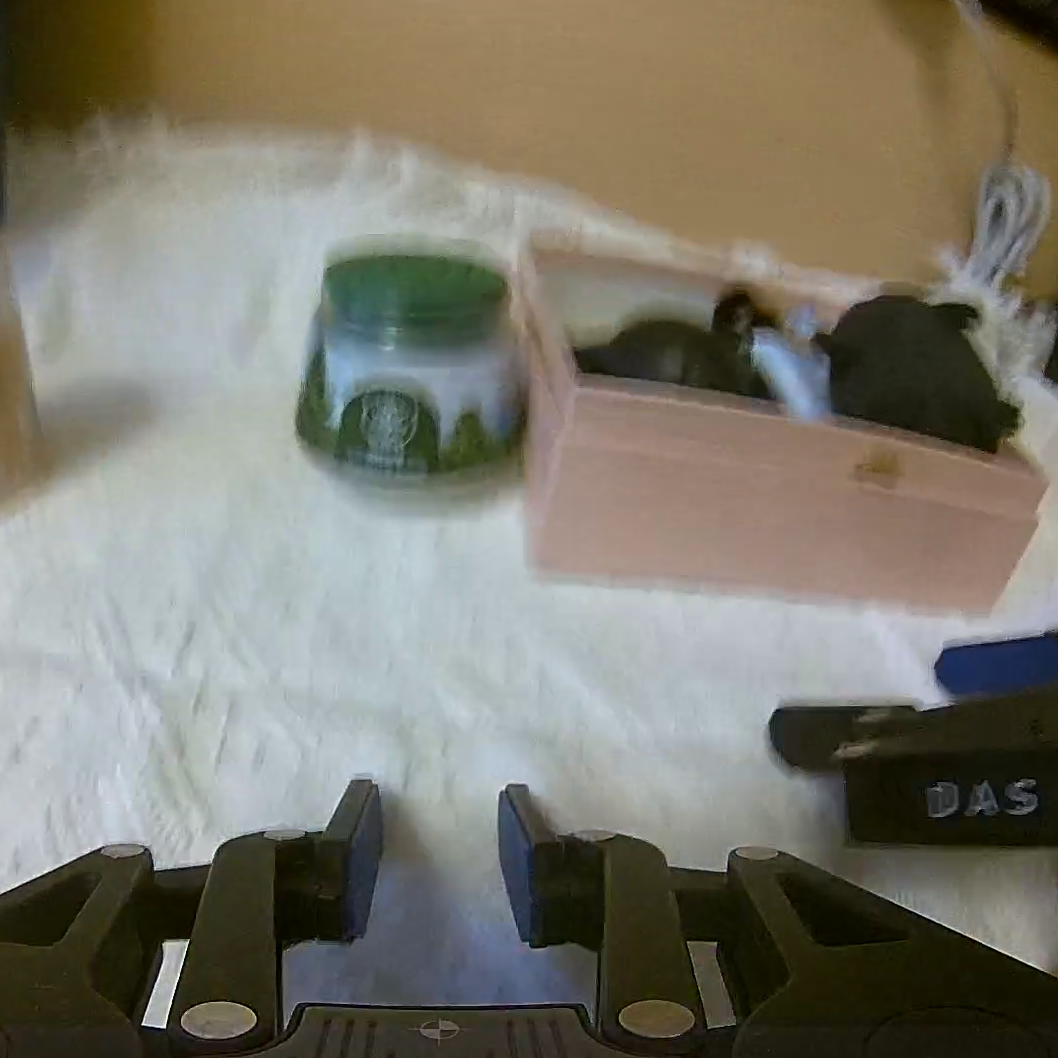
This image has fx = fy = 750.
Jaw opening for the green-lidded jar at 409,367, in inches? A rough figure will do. 3 inches
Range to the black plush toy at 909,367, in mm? 231 millimeters
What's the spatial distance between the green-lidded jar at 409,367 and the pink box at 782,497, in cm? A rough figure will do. 12 centimeters
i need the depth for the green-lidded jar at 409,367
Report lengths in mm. 219 millimeters
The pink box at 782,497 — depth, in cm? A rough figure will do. 21 centimeters
